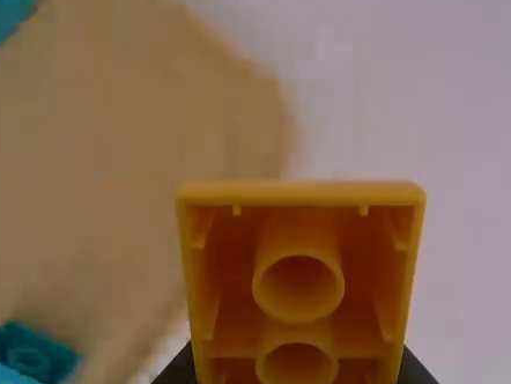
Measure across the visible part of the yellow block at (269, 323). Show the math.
True size: about 3.0 cm
Opposite edges: (191, 323), (406, 323)
Size in pixels = 406 - 191 = 215 px
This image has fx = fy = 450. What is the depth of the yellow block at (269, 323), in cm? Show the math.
Distance from the camera = focal length * true size / size in pixels = 450 * 3.0 / 215 = 6.3 cm
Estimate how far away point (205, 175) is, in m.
0.17
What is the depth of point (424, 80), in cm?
17.7
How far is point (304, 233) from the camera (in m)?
0.06
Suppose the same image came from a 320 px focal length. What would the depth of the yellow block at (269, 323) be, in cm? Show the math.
Distance from the camera = focal length * true size / size in pixels = 320 * 3.0 / 215 = 4.5 cm
